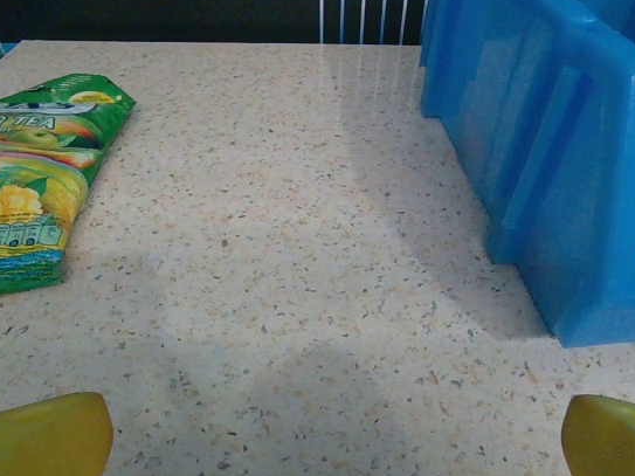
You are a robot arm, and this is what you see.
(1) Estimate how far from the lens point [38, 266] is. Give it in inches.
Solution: 8.2
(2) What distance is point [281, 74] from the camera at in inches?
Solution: 14.4
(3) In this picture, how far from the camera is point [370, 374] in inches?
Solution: 7.2
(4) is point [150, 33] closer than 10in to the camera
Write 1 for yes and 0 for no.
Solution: 0
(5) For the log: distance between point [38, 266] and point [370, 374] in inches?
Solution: 6.2
